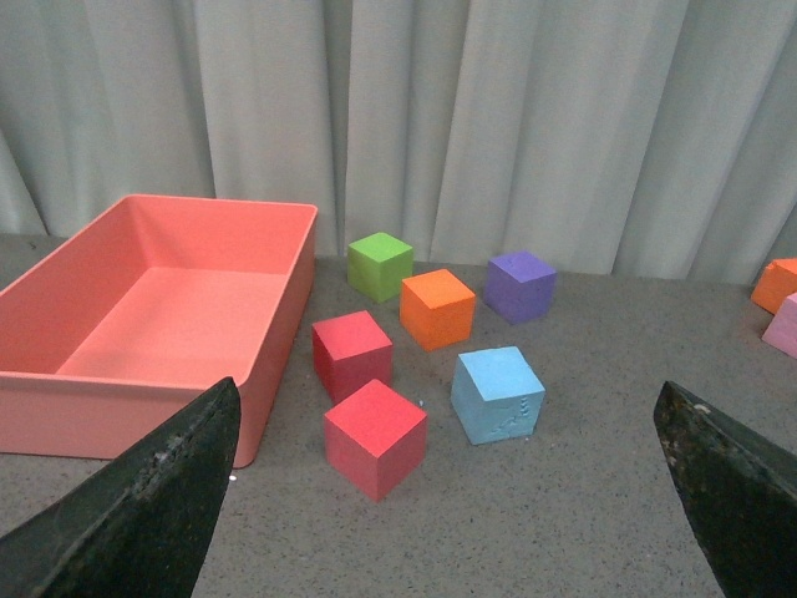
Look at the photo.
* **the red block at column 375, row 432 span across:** 8.3 cm.
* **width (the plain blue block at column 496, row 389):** 8.7 cm.
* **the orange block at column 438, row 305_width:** 9.2 cm.
